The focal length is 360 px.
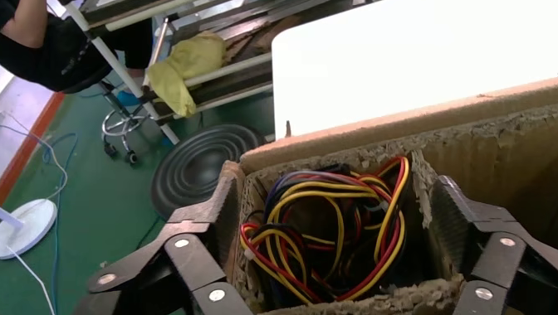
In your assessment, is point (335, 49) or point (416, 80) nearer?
point (416, 80)

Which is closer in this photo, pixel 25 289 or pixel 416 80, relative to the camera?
pixel 416 80

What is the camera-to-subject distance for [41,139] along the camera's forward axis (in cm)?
266.2

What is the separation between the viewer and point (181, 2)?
116.5 centimetres

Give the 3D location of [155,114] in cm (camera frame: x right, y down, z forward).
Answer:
(-48.0, -16.6, 147.8)

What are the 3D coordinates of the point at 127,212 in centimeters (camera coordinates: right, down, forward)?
(-76.5, 28.3, 190.1)

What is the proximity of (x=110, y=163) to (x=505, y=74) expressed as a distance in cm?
215.1

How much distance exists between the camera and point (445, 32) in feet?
2.321

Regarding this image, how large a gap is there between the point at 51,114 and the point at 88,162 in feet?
2.670

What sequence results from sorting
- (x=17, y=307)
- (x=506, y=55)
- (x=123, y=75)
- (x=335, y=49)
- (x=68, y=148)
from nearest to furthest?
1. (x=506, y=55)
2. (x=335, y=49)
3. (x=123, y=75)
4. (x=17, y=307)
5. (x=68, y=148)

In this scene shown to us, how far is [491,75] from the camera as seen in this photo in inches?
23.25

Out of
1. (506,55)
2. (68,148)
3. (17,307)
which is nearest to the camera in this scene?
(506,55)

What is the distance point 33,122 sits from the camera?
2668 millimetres

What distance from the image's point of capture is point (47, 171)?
2.391 metres

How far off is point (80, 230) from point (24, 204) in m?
0.584

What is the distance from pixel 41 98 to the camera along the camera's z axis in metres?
2.779

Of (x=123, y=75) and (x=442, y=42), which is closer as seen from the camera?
(x=442, y=42)

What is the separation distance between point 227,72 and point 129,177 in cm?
104.3

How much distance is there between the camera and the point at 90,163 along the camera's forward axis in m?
2.291

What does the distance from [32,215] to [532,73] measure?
7.746 feet

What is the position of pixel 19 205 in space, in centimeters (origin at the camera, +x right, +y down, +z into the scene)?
(-152.1, 28.9, 225.0)

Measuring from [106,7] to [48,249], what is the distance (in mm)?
1345

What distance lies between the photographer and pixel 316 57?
788mm
